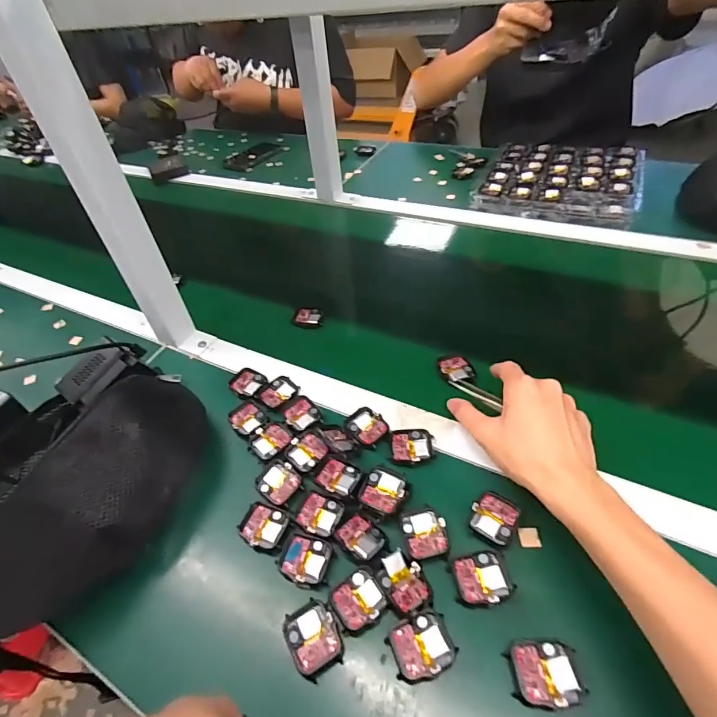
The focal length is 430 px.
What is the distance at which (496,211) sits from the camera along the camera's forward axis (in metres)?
0.765

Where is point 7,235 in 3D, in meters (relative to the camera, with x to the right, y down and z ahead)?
(-0.934, -0.326, 1.087)

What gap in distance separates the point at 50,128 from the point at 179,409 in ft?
0.995

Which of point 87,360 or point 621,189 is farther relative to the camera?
point 621,189

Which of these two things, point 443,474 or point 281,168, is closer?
point 443,474

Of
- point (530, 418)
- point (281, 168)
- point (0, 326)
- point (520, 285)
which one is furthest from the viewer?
point (281, 168)

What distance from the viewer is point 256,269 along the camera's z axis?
3.748 feet

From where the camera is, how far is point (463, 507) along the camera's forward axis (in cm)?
40.8

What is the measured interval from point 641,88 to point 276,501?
2.791 m

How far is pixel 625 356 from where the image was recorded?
132.2 centimetres

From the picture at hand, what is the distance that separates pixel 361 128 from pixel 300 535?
2640mm

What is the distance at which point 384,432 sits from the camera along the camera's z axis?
46.8 centimetres

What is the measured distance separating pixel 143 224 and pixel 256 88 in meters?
0.813

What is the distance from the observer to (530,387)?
0.404 m

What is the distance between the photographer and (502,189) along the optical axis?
77.6cm

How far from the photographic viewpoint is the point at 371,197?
33.42 inches

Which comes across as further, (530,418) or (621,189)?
(621,189)

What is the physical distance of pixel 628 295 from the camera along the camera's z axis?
4.116 feet

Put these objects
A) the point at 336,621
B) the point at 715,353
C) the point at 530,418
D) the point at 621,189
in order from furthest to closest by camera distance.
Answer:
the point at 715,353 > the point at 621,189 > the point at 530,418 > the point at 336,621

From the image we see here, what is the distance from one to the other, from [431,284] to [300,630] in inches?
31.45

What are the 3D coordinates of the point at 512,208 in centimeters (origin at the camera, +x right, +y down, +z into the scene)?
(26.3, -26.0, 75.0)

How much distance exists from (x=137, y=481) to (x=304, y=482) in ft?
0.534

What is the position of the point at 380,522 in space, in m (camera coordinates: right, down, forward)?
(0.019, 0.148, 0.405)
